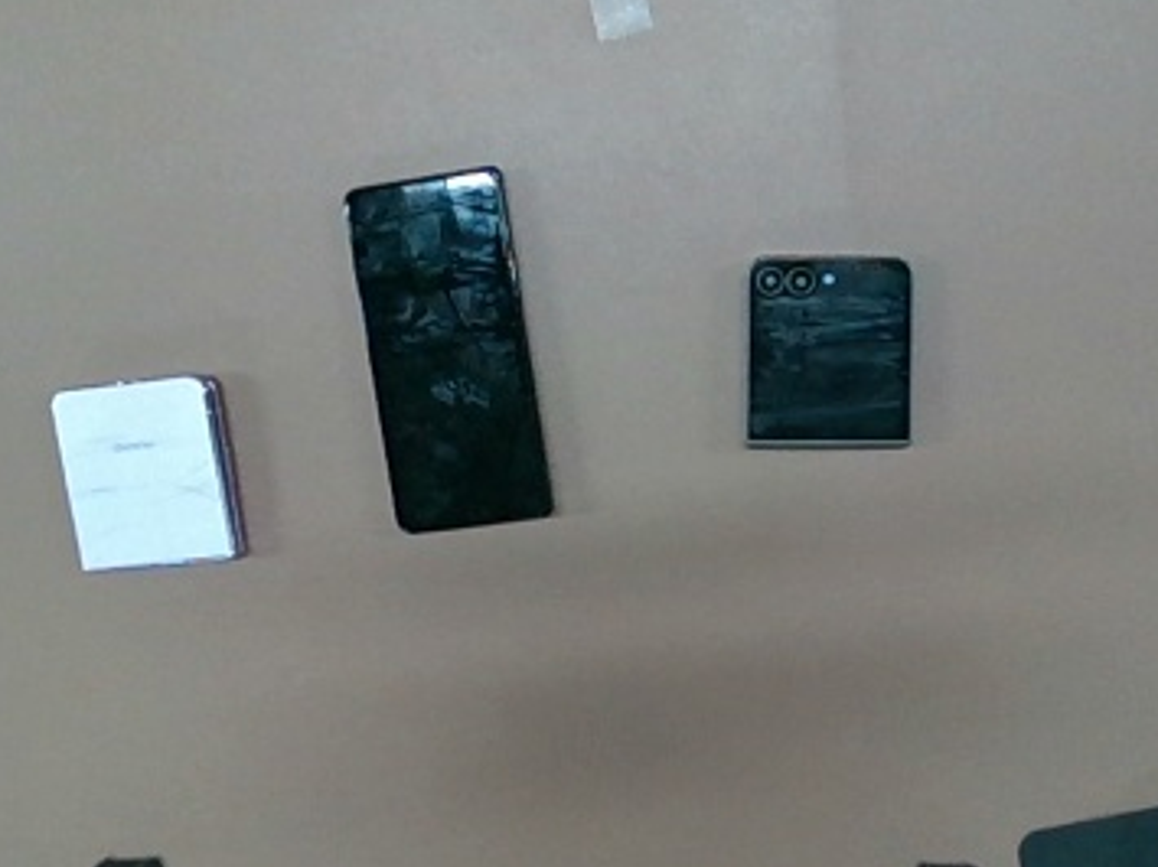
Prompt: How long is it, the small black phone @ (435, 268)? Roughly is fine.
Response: 155 mm.

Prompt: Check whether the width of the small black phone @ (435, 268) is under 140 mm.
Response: Yes.

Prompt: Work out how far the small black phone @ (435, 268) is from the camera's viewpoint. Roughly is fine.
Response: 557 mm.

